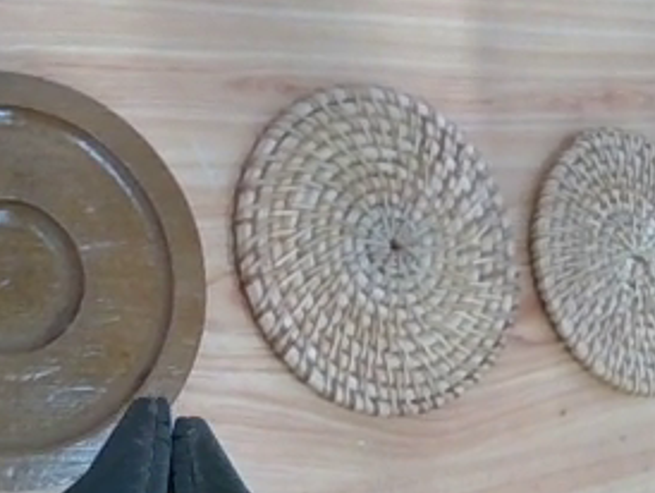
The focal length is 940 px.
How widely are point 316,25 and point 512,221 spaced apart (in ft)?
0.316

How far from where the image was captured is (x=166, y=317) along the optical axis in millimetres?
252

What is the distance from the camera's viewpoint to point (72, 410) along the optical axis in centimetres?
23.3

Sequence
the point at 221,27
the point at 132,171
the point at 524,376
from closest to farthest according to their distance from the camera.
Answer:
the point at 132,171
the point at 221,27
the point at 524,376

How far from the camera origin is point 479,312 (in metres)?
0.318

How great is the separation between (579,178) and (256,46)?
5.18 inches

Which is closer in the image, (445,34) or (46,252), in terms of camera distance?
(46,252)

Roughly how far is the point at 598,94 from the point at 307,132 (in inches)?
5.41

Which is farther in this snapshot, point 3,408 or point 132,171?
point 132,171

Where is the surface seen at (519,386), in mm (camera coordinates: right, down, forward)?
(64, 48, 327)

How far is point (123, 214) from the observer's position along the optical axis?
252mm

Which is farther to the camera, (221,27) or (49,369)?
(221,27)

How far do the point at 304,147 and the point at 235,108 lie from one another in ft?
0.082

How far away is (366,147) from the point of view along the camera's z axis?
12.18 inches

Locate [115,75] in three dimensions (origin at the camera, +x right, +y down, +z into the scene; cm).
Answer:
(-6.2, -5.0, 27.0)

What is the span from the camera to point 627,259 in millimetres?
361

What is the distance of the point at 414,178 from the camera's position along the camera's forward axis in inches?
12.46

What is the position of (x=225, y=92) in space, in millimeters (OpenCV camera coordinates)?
(-32, -47, 289)

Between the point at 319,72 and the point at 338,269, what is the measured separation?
0.066 meters

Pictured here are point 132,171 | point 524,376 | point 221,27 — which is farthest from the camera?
point 524,376

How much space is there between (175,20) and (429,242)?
10.8cm

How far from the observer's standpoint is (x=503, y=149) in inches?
13.65

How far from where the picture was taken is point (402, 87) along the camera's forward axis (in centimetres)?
32.9
